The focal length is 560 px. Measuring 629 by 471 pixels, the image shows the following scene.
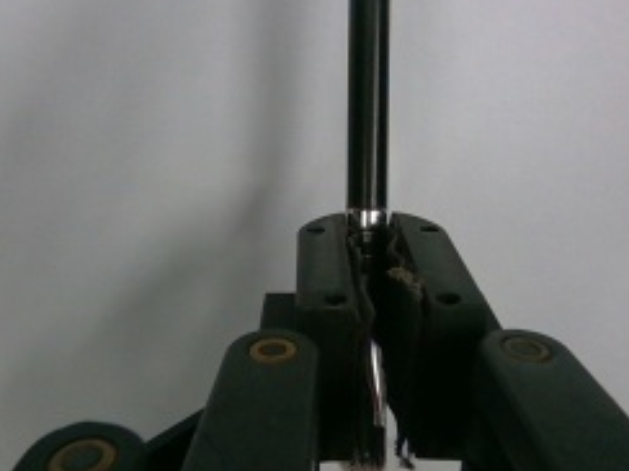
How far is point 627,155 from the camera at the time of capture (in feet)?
0.49

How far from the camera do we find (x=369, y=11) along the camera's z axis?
0.297 feet

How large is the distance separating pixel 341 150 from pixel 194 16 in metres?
0.05

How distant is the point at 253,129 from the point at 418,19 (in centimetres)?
4.9

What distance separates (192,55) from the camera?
0.13 m

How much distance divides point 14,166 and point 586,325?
152 mm

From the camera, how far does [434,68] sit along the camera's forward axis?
0.14 meters

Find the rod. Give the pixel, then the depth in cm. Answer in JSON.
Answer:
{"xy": [367, 63], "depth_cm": 9.1}

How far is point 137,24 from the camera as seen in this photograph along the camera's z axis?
13.0 centimetres

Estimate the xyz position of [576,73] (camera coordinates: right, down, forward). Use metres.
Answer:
(0.067, -0.042, 0.144)

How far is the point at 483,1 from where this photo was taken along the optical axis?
0.14 m

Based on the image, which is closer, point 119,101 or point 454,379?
point 454,379

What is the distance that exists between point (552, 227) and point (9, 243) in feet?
0.45

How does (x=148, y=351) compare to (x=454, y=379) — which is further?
(x=148, y=351)

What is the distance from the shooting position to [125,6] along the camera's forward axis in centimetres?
13.0

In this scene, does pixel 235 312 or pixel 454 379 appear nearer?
pixel 454 379

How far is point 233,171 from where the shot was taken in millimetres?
137

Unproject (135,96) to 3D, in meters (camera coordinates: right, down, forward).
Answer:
(-0.042, -0.033, 0.132)
